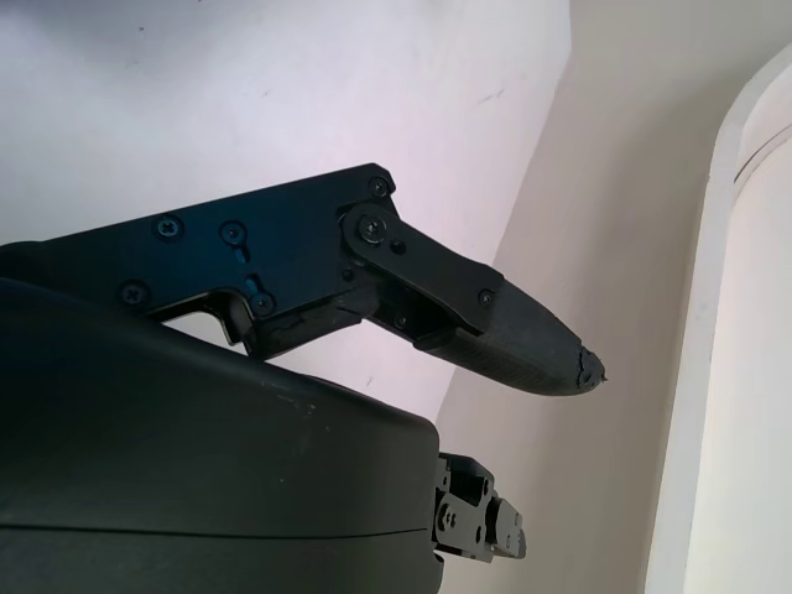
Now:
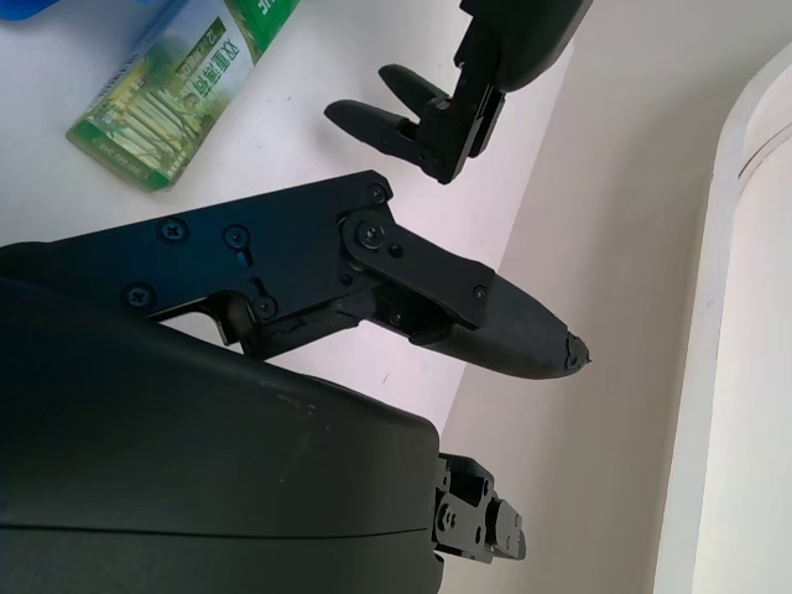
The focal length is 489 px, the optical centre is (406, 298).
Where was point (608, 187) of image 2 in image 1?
[603, 188]
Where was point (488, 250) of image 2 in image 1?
[482, 245]
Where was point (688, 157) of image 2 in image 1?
[685, 159]
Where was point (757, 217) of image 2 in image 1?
[753, 220]
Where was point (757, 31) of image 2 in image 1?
[756, 33]
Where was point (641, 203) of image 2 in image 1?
[637, 205]
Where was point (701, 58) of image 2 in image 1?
[699, 60]
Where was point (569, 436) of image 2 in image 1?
[560, 439]
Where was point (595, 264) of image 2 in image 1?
[589, 265]
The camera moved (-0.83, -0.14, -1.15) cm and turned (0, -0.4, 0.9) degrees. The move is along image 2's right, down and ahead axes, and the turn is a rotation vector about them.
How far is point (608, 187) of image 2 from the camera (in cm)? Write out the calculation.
Match in image 1: (603, 188)
Lens distortion: small
Corrected for the turn = (603, 188) rotated by (0, 0.4, -0.9) degrees = (605, 185)
Shift in x = 605 − 608 = -3 px, too small to triangulate
Depth ≈ 79.2 cm
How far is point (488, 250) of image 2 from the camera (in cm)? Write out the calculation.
Match in image 1: (482, 245)
Lens distortion: small
Corrected for the turn = (482, 245) rotated by (0, 0.4, -0.9) degrees = (485, 244)
Shift in y = 244 − 250 = -6 px, too small to triangulate
Depth ≈ 61.9 cm
